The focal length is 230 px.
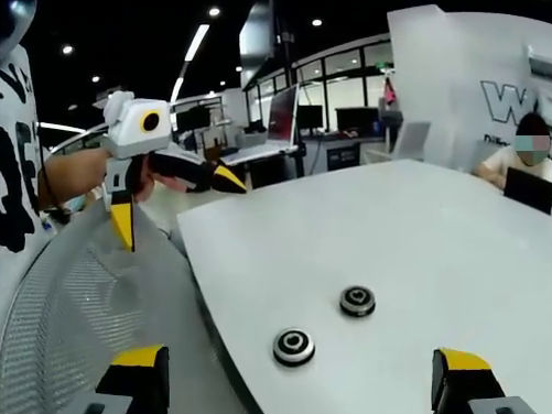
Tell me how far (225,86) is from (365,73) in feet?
9.443

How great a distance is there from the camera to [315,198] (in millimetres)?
622

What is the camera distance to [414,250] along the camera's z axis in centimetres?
34.6

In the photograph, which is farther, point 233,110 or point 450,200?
point 233,110

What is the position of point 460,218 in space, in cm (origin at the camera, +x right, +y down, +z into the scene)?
(43.8, 1.4, 43.2)

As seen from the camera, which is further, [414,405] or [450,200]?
[450,200]

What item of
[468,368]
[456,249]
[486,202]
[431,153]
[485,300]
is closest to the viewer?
[468,368]

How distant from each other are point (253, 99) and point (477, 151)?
13.760ft

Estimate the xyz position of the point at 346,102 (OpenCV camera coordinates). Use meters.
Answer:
(1.084, -1.717, 3.390)

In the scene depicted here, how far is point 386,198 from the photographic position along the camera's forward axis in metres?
0.575

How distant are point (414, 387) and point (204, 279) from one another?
1.061 ft

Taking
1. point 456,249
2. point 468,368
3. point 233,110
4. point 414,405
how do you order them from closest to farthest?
point 468,368 → point 414,405 → point 456,249 → point 233,110

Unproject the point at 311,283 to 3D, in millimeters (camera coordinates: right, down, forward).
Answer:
(48, 106, 309)

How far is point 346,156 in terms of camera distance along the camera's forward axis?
214.2 centimetres

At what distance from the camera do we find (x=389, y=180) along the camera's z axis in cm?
73.4

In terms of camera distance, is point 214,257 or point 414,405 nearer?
point 414,405

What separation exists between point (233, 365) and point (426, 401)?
207mm

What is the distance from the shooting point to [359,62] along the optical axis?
9.568 ft

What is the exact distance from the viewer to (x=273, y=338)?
0.750ft

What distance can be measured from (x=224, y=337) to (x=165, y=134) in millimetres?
246

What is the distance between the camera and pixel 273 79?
412.6 centimetres

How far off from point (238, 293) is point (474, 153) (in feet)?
7.635

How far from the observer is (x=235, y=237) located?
1.521 ft
